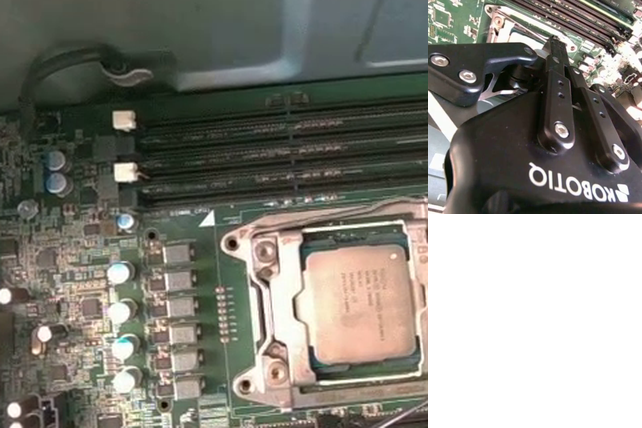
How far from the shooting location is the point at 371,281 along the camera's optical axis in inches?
7.80

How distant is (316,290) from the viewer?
201 mm

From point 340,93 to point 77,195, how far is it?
0.12 m

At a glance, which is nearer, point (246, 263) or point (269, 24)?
point (269, 24)

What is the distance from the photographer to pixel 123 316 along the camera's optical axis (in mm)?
209

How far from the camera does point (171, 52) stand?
19.5 centimetres

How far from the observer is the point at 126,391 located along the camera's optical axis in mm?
207

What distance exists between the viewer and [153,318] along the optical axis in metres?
0.21

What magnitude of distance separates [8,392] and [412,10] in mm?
206

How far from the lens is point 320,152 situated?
0.21 m

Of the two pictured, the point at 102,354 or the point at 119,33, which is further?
the point at 102,354

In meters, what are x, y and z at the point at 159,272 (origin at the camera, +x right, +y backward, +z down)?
(-0.021, -0.216, 0.023)

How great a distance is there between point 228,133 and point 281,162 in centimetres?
2.5

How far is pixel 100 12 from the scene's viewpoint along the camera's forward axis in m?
0.16

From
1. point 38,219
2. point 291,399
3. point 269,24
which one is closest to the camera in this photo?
point 269,24

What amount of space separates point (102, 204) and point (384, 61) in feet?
0.42

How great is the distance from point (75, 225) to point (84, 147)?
0.107 feet

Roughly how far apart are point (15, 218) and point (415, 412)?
0.18 m

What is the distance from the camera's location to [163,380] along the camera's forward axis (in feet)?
0.70

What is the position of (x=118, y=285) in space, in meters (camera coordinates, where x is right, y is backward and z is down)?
(-0.038, -0.218, 0.029)

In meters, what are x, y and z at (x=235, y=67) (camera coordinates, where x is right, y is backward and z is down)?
(0.009, -0.209, -0.058)

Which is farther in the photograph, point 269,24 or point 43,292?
point 43,292

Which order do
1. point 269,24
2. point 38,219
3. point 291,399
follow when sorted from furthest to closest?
point 38,219 → point 291,399 → point 269,24
